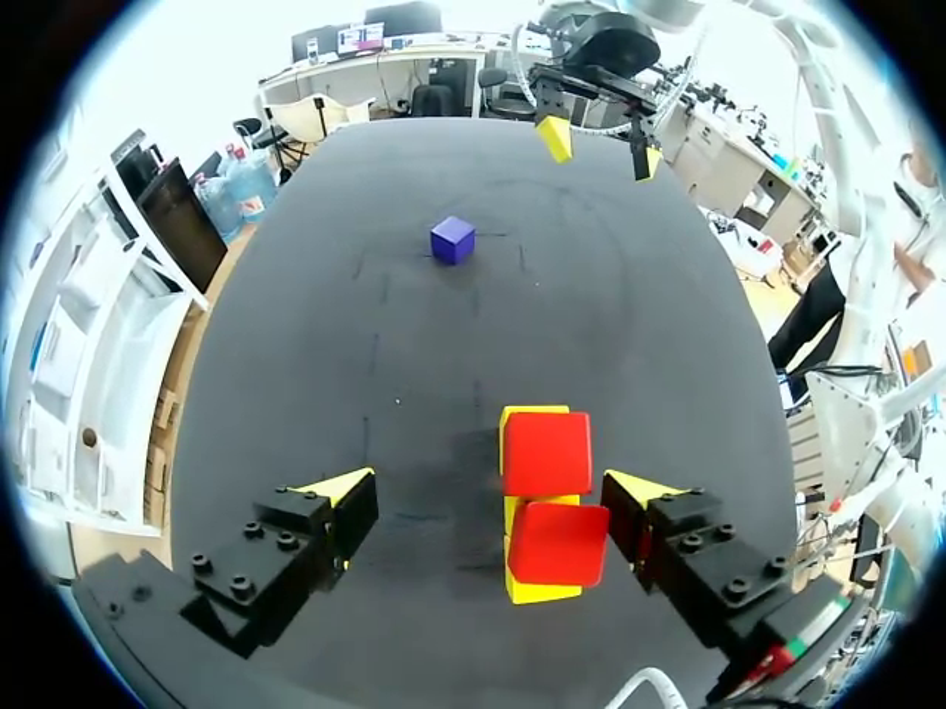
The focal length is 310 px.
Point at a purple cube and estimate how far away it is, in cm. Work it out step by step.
Position in the image: (453, 237)
Edge pixels: (430, 240), (475, 240)
Apparent size = 475 - 430 = 45 px
True size ~ 4.2 cm
Depth = focal length * true size / apparent size = 310 * 4.2 / 45 = 28.9 cm
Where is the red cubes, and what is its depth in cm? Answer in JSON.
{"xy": [547, 452], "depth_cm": 10.5}
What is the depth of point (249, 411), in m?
0.211
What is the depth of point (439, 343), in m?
0.254
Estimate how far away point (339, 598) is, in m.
0.158
